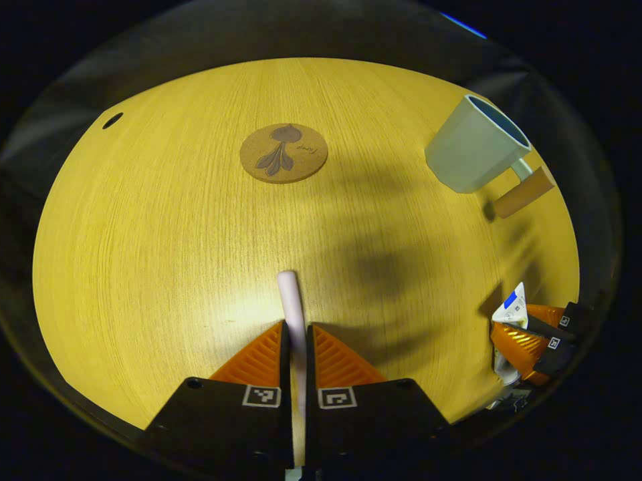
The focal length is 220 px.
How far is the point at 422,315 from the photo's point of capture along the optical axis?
0.161 m

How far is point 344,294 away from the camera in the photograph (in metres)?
0.159

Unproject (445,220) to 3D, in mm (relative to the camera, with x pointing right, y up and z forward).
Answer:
(128, 23, 191)

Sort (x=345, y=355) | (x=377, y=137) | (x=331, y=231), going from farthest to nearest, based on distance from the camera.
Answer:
(x=377, y=137), (x=331, y=231), (x=345, y=355)

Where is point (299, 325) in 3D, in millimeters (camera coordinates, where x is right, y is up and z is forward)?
(-14, -68, 138)

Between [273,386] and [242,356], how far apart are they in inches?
1.16

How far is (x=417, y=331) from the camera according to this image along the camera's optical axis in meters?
0.157

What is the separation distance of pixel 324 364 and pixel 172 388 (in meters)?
0.164

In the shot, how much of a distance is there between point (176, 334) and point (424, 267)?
22.5cm

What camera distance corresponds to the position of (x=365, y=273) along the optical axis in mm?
166

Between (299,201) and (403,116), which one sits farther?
(403,116)

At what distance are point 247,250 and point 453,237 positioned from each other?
19.3cm

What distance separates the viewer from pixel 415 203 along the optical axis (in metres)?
0.192

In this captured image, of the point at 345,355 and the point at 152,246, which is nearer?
the point at 345,355

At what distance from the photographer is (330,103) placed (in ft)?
0.733

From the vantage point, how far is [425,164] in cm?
20.7

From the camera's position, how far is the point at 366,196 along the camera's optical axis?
187mm

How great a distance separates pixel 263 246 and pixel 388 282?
106 mm

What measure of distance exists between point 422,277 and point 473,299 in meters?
0.074

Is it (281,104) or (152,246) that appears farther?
(281,104)

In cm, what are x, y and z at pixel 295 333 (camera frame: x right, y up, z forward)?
(-1.6, -7.3, 13.6)

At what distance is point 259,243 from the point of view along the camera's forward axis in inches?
6.38

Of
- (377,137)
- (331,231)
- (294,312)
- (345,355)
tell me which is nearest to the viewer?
(345,355)
